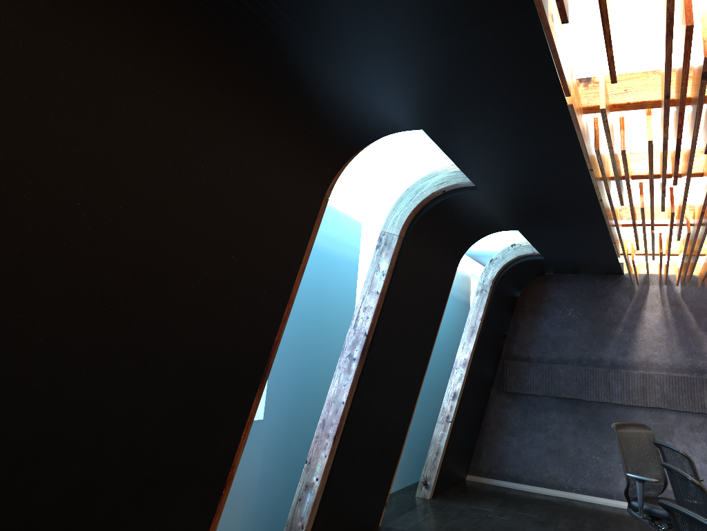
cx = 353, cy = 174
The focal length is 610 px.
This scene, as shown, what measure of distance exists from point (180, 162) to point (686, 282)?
7.85m

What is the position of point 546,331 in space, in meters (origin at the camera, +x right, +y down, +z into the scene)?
(2.88, 2.34, 9.03)

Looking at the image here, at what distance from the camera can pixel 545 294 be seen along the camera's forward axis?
362 inches

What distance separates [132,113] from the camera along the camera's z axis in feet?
8.24

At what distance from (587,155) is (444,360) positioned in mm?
6998

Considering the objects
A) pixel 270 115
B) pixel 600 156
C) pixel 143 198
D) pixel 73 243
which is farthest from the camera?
pixel 600 156

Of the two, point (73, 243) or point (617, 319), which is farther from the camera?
point (617, 319)

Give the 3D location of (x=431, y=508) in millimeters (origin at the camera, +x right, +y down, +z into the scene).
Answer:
(905, 3884, 7052)

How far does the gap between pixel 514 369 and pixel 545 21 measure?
783 cm

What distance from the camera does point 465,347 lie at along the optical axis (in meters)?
7.86

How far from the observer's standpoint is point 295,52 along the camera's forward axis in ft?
9.41

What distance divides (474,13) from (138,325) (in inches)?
79.7

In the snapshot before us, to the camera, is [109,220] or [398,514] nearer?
[109,220]

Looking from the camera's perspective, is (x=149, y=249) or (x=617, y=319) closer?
(x=149, y=249)

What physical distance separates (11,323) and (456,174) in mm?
3558

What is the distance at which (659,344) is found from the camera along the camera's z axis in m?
8.36

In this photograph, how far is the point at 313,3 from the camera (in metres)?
2.49

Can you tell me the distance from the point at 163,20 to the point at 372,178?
4538 millimetres

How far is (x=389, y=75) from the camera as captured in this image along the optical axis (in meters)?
3.07

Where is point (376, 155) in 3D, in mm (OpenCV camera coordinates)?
(230, -191, 6009)

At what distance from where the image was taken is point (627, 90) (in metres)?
3.28

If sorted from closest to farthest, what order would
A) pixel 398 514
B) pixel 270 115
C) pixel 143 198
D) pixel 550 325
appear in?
1. pixel 143 198
2. pixel 270 115
3. pixel 398 514
4. pixel 550 325

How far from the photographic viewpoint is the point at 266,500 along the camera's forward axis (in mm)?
5231
